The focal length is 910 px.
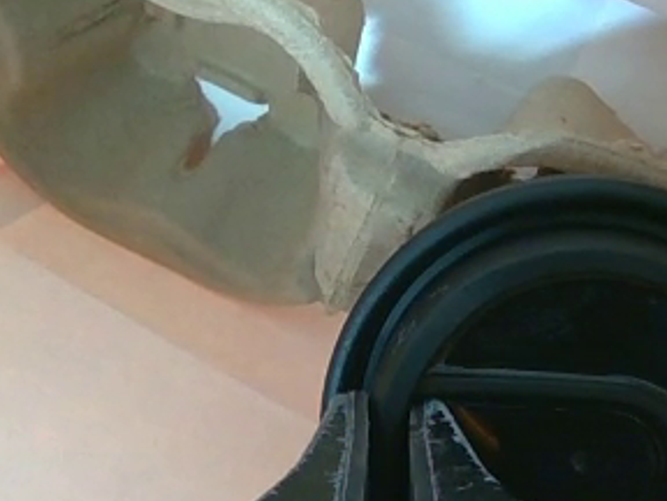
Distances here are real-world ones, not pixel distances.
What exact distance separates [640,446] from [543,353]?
2.2cm

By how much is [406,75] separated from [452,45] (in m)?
0.015

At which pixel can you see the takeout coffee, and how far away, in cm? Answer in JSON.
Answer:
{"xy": [642, 328], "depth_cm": 14.5}

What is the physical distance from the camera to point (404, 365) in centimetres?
13.9

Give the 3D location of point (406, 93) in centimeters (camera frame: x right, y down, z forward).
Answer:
(2.0, -4.2, 24.6)

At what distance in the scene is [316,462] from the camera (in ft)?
0.358

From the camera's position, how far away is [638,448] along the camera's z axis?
14.7 centimetres

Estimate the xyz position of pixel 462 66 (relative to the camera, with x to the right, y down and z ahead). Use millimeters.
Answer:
(34, -48, 241)

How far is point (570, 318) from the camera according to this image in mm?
147

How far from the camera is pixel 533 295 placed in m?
0.145

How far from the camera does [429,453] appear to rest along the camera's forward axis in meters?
0.111

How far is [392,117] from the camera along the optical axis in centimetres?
24.9

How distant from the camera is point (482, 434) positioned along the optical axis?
14.9cm

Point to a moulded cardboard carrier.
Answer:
[158, 96]
